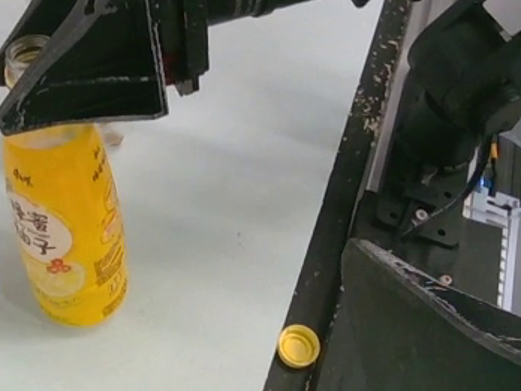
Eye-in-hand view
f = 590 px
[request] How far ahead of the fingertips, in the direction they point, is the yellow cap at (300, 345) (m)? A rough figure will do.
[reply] Around 0.10 m to go.
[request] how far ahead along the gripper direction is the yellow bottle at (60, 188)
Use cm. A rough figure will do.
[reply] Still 12 cm.
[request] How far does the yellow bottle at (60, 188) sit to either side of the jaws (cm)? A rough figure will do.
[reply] About 6 cm left, I think.
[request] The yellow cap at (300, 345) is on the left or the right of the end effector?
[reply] Looks like right.
